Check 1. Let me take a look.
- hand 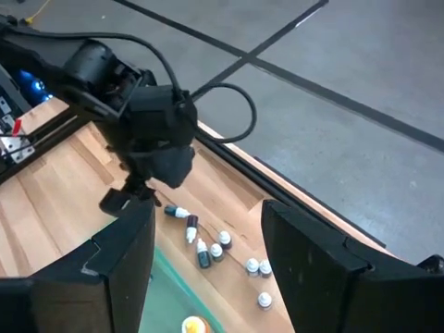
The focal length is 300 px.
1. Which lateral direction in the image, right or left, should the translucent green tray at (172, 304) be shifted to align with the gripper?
Right.
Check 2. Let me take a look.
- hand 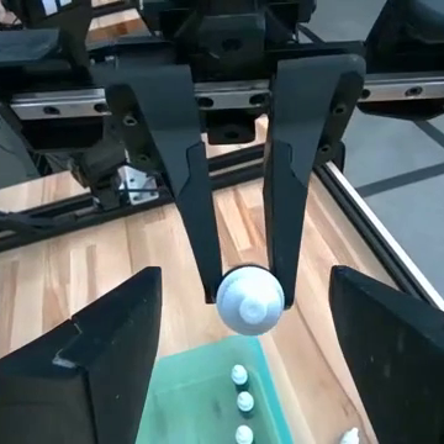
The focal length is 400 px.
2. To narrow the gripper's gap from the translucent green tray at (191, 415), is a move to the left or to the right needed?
Left.
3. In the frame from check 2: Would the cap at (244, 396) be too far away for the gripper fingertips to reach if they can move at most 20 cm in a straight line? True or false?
True.
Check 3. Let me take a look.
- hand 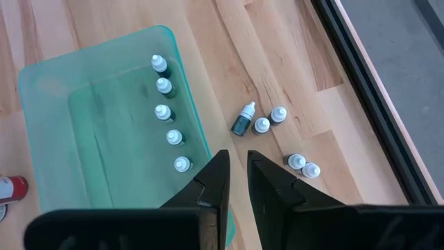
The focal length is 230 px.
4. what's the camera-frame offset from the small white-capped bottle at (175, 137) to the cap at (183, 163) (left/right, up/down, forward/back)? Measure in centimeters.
Right 1.0 cm / down 2.9 cm / back 0.6 cm.
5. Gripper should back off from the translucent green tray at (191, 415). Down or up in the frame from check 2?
Up.
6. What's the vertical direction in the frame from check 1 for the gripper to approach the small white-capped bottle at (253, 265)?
Down.
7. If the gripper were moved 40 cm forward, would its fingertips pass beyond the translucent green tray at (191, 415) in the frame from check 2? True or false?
True.
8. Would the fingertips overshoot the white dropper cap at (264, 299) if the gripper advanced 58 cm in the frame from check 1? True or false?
True.
